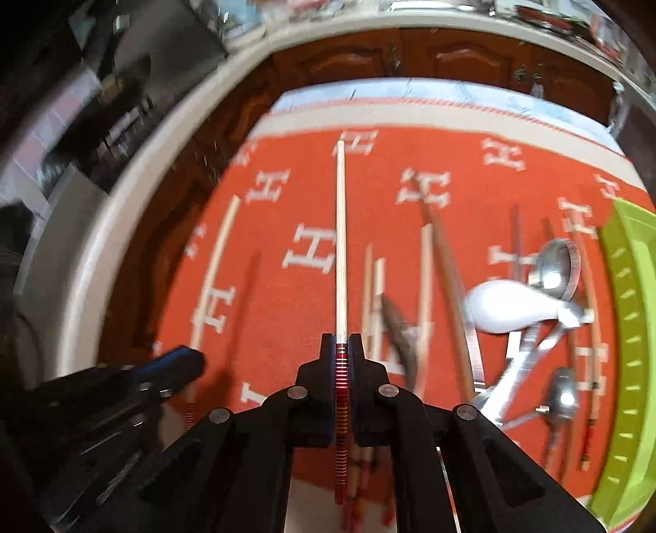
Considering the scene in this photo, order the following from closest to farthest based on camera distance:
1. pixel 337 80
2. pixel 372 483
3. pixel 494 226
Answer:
pixel 372 483 < pixel 494 226 < pixel 337 80

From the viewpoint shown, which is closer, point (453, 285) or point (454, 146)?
point (453, 285)

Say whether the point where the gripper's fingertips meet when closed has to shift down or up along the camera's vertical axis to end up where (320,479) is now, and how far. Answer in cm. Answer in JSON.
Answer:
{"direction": "down", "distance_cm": 10.8}

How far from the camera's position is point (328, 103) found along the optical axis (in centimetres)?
32.5

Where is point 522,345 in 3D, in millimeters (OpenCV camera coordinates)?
(127, 44, 136)

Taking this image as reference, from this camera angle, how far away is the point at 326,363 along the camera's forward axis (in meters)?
0.098

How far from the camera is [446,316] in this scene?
0.538 feet

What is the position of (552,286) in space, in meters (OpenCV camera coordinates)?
(0.153, 0.004, 0.132)

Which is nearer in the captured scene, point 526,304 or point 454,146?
point 526,304

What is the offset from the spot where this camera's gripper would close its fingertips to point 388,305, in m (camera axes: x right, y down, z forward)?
(0.035, -0.019, 0.051)

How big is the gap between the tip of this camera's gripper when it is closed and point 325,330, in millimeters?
58

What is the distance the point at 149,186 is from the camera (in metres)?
0.272

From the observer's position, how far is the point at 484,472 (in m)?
0.042

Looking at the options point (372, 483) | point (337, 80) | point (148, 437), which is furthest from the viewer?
point (337, 80)

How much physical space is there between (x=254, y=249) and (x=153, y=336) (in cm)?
24.9

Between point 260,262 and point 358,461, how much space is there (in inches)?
7.35

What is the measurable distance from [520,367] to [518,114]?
12.93 inches

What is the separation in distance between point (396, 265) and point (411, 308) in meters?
0.036

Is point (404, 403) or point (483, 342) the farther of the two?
point (483, 342)

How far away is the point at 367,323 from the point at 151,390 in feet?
0.488

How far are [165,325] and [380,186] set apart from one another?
0.275 m

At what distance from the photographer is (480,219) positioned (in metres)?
0.183

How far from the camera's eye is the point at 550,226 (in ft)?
0.528

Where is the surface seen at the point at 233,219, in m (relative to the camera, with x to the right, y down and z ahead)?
(-0.118, -0.070, 0.264)

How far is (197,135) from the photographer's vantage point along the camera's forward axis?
35.5 centimetres

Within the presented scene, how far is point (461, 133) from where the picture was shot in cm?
22.8

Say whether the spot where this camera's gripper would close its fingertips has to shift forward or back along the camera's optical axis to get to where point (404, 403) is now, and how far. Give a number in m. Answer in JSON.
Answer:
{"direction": "back", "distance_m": 0.056}
